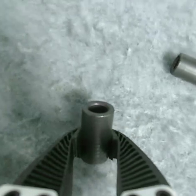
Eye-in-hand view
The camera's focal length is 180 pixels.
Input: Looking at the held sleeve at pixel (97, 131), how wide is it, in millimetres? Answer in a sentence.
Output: The estimated width of the held sleeve at pixel (97, 131) is 18 mm.
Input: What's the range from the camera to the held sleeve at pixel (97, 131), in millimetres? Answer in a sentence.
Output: Relative to the camera, the held sleeve at pixel (97, 131) sits at a depth of 98 mm.
